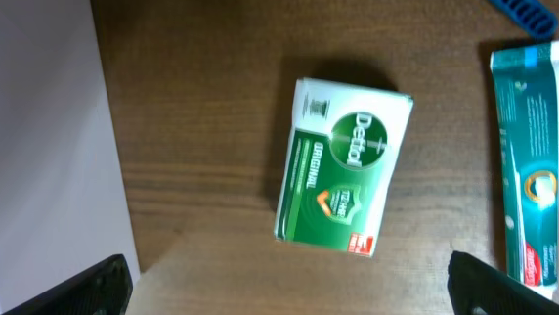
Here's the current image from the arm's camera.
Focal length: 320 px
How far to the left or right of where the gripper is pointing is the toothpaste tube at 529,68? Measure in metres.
Right: 0.121 metres.

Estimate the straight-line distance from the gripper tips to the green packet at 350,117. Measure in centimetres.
8.6 centimetres.

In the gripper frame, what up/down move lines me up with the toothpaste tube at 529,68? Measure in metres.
Up: 0.046 metres.

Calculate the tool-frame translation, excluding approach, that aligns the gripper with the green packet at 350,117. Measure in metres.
Right: 0.033 metres / up: 0.024 metres.

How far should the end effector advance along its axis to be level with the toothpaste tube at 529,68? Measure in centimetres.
8.7 centimetres.

